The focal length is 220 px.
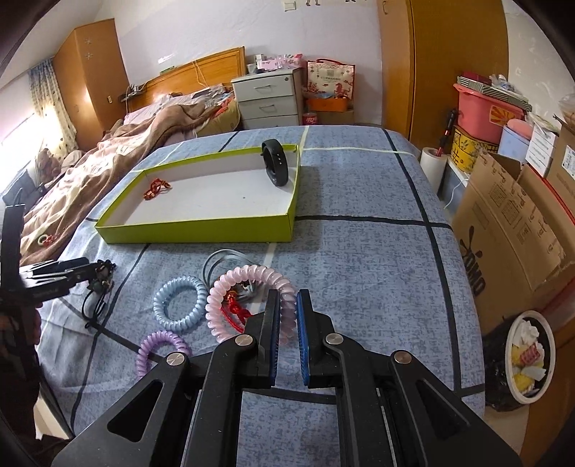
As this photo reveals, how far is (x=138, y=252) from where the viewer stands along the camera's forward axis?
223mm

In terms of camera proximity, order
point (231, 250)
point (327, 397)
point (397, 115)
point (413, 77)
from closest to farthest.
point (327, 397) → point (231, 250) → point (413, 77) → point (397, 115)

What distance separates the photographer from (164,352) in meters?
0.141

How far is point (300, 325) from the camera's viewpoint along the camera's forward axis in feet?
0.292

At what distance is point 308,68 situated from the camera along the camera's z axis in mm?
1217

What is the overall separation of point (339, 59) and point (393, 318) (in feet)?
5.937

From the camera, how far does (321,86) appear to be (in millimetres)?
1288

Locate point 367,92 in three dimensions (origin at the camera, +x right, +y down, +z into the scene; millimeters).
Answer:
(640, -1166, 1358)

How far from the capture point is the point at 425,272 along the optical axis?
159mm

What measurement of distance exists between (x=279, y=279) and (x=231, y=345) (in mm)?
59

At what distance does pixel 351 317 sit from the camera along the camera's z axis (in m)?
0.147

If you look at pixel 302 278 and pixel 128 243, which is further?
pixel 128 243

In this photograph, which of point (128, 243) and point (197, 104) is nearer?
point (128, 243)

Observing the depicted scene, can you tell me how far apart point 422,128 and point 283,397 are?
3.715ft

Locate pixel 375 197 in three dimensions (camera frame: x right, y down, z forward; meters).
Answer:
(0.101, -0.050, 0.231)

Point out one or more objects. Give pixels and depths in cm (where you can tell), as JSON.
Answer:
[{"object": "light-blue coil", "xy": [178, 303], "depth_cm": 17.3}, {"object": "purple coil", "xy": [161, 350], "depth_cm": 14.2}, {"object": "lime-green box lid", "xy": [200, 230], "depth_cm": 20.2}, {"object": "pink spiral coil band", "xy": [247, 283]}, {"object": "red knot charm", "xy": [236, 309], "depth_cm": 14.7}, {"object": "black wristband", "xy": [275, 161], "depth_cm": 23.5}]

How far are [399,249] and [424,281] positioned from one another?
1.49 inches

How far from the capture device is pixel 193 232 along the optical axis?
0.205 metres
